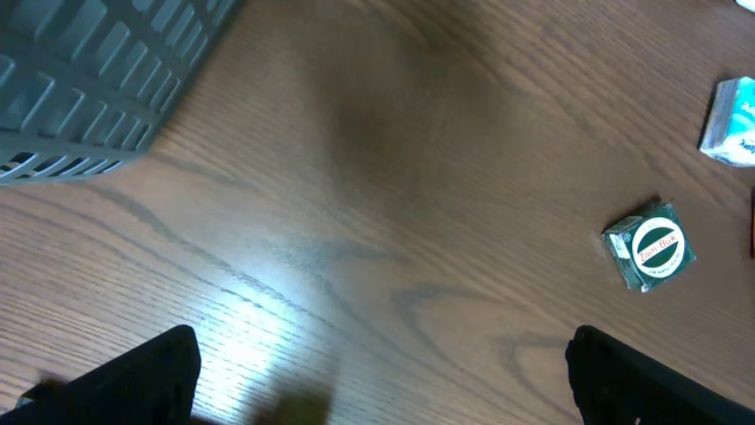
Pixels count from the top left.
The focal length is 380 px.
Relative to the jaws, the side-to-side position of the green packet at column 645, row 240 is 245 mm right.
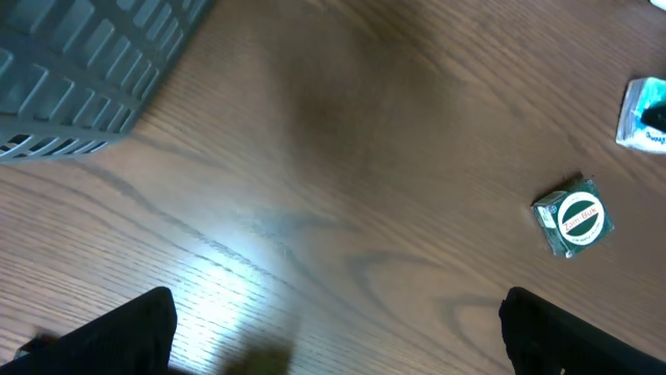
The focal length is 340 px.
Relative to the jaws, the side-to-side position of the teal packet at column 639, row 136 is 331 mm right.
